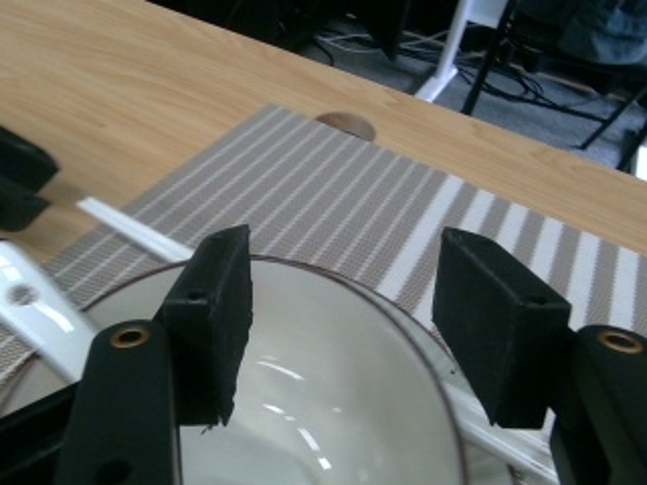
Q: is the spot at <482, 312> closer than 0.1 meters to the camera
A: yes
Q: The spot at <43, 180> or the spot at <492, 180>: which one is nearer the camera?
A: the spot at <43, 180>
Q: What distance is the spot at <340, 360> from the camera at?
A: 0.138 meters
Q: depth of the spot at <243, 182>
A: 0.280 meters
